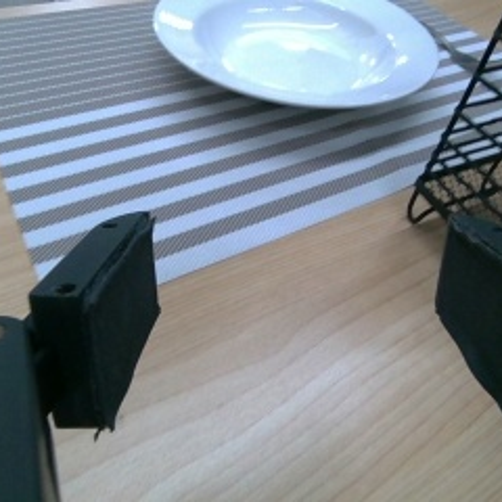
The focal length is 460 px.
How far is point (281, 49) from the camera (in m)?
0.368
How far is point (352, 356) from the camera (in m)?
0.205
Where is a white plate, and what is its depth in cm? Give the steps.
Location: (302, 53)
Opposite edges: (174, 54), (436, 54)
Apparent span = 436 - 174 = 262 px
Physical span ~ 18.8 cm
Distance = focal length * physical span / apparent span = 460 * 18.8 / 262 = 33.0 cm
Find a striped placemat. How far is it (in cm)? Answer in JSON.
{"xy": [120, 137], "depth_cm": 28.6}
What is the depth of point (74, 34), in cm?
36.2
